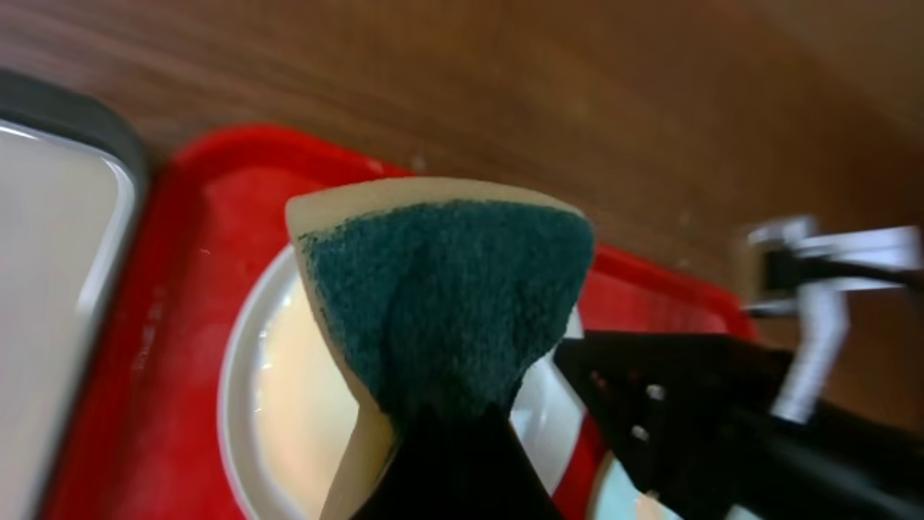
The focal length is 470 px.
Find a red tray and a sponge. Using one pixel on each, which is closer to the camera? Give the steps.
Red tray: pixel (139, 462), depth: about 18.1 cm
Sponge: pixel (443, 260), depth: about 8.3 cm
Comparison: 8.3 < 18.1
Closer to the camera: sponge
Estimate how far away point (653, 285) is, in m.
0.316
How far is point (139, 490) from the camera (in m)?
0.181
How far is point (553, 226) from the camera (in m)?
0.088
